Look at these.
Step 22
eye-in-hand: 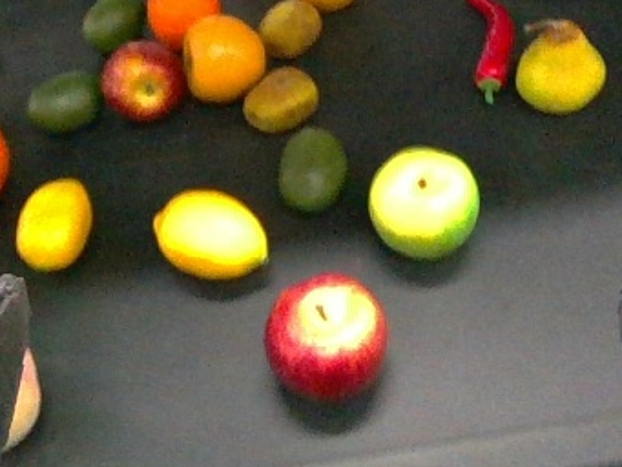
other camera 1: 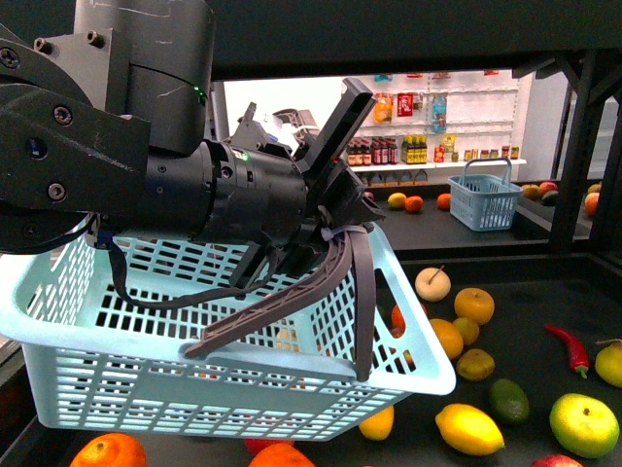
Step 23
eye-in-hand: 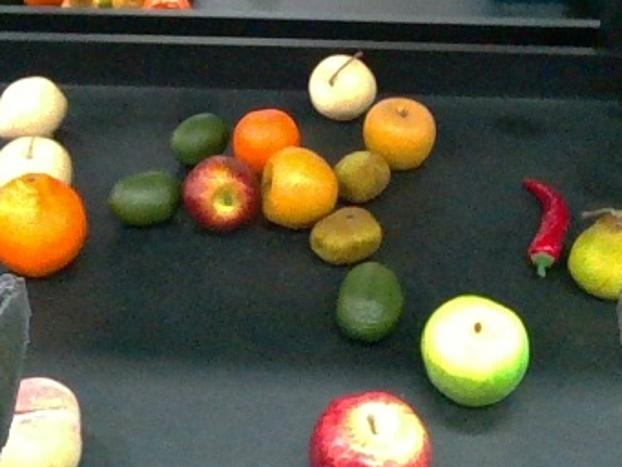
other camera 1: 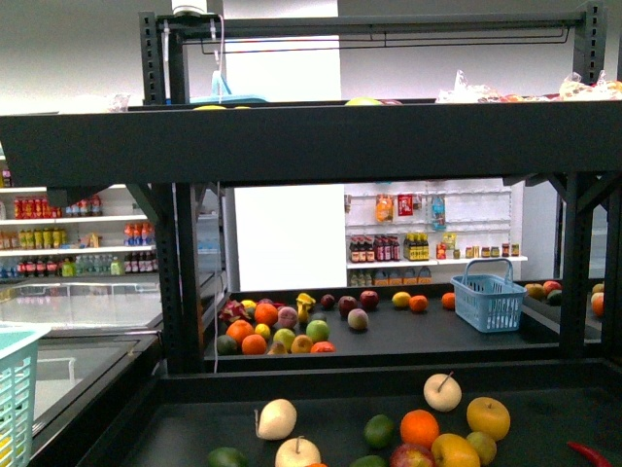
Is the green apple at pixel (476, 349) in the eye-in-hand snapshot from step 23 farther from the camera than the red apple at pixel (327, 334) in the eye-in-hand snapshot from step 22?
yes
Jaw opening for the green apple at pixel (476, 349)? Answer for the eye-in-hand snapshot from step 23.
approximately 86 mm
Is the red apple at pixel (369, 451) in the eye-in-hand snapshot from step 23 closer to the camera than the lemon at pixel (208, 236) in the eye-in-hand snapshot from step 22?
yes
